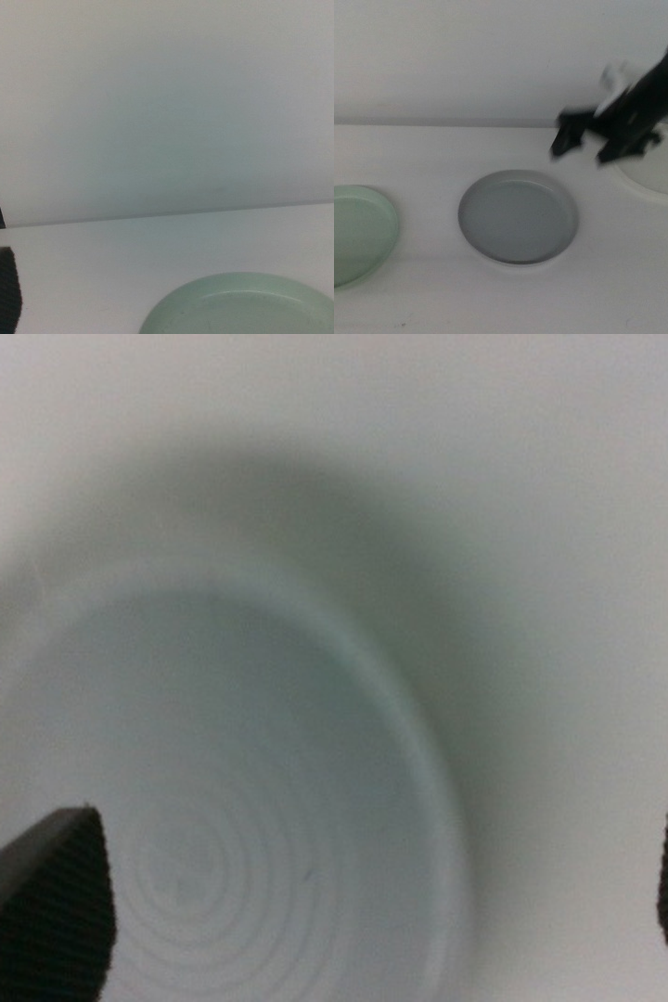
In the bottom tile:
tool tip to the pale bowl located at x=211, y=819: 124 mm.
